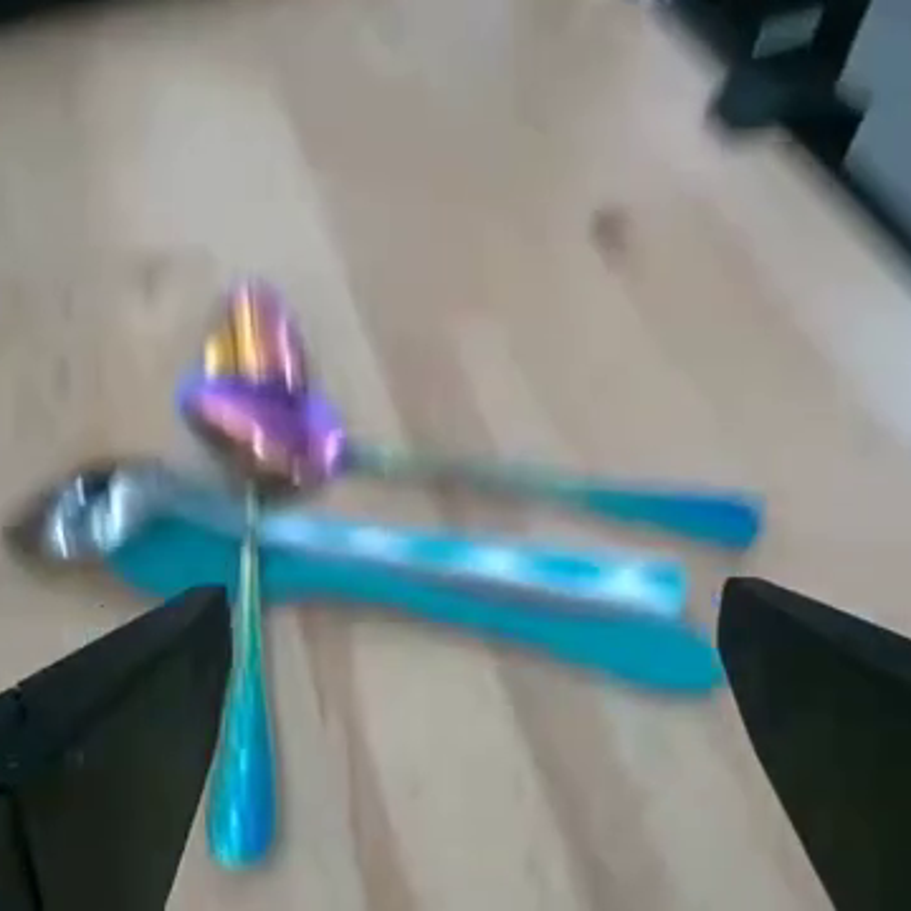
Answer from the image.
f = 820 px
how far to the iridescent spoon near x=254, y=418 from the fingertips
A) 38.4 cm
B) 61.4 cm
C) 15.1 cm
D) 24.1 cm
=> C)
